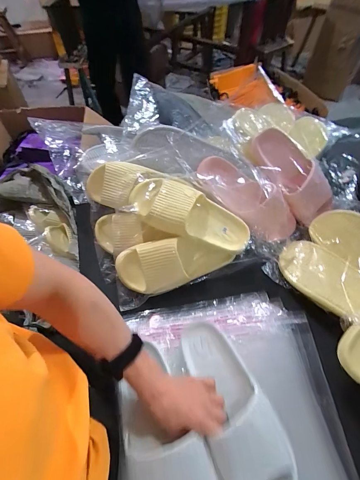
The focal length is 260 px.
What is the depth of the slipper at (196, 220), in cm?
50.9
